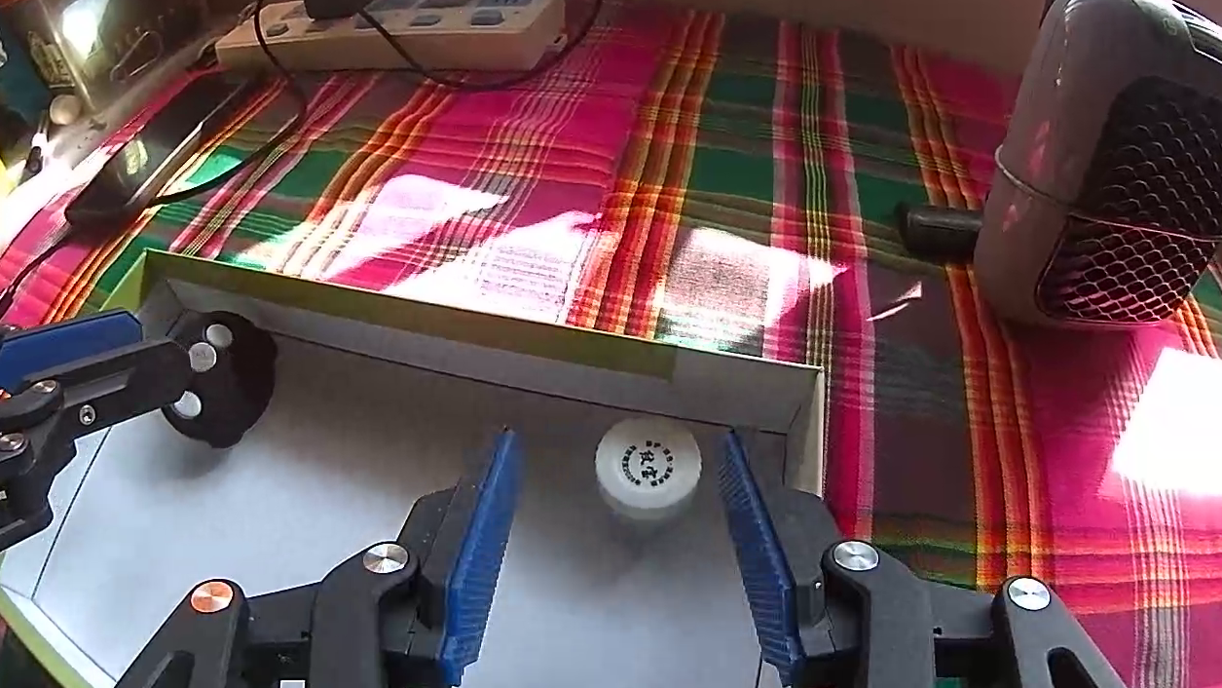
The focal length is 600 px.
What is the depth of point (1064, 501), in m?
0.148
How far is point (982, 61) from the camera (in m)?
0.345
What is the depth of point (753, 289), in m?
0.209
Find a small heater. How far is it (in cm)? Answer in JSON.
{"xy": [1112, 141], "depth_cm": 12.9}
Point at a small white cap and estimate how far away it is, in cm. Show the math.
Pixel: (647, 458)
Edge pixels: (596, 470), (700, 470)
Apparent size = 700 − 596 = 104 px
Physical size ≈ 2.6 cm
Depth = focal length × physical size ÷ apparent size = 600 × 2.6 ÷ 104 = 15.0 cm
